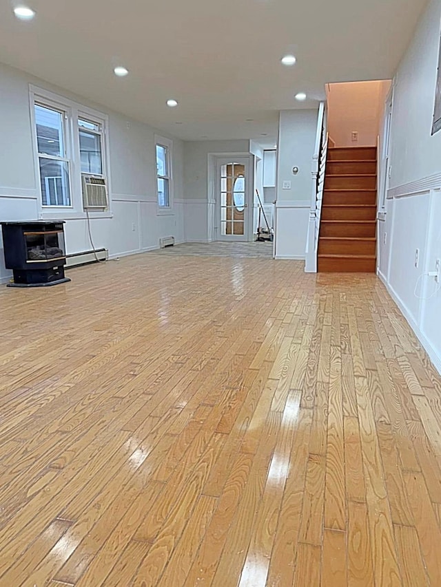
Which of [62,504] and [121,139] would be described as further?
[121,139]

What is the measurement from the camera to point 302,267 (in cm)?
659

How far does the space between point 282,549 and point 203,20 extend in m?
4.01

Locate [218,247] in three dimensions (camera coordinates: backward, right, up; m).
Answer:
(-9.88, -0.04, 1.02)

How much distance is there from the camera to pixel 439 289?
2510 mm

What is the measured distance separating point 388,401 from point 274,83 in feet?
16.1

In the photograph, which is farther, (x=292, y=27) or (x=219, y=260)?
(x=219, y=260)

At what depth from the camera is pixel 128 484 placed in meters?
1.44

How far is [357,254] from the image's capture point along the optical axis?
6.17 metres

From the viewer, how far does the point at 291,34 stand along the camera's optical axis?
4141 millimetres

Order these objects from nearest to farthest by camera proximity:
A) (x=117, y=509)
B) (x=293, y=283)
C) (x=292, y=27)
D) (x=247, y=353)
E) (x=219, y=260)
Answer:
(x=117, y=509) < (x=247, y=353) < (x=292, y=27) < (x=293, y=283) < (x=219, y=260)

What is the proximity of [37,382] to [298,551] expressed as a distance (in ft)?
5.23

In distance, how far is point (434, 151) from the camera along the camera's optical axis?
2.87 metres

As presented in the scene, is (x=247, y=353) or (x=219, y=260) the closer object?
(x=247, y=353)

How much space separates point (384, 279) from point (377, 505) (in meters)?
4.01

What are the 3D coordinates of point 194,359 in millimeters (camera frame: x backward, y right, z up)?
(-2617, -151, -386)

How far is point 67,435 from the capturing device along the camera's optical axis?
176 centimetres

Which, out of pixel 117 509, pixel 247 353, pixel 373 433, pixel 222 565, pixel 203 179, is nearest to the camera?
pixel 222 565

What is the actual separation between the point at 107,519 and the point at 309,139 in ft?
23.2

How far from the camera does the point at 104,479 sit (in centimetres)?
147

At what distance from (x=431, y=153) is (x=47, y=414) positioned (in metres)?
2.79

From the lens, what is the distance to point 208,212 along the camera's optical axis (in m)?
11.1

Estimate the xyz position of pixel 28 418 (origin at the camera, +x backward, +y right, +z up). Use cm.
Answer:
(-190, -81, -53)
